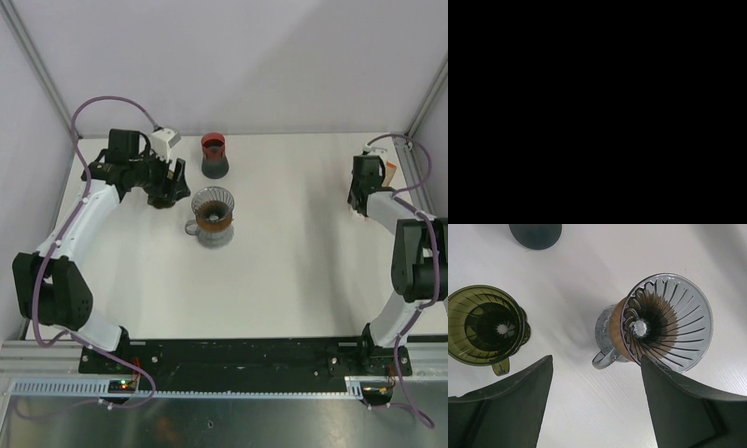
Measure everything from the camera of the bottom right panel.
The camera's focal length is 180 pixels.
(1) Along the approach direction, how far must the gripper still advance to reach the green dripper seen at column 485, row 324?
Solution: roughly 12.1 cm
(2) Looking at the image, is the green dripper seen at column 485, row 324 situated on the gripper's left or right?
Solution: left
